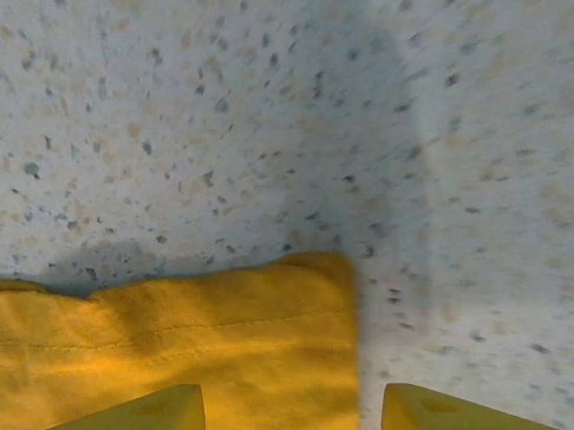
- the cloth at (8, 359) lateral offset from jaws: left 2.9 in
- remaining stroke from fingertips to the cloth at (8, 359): 1.0 in
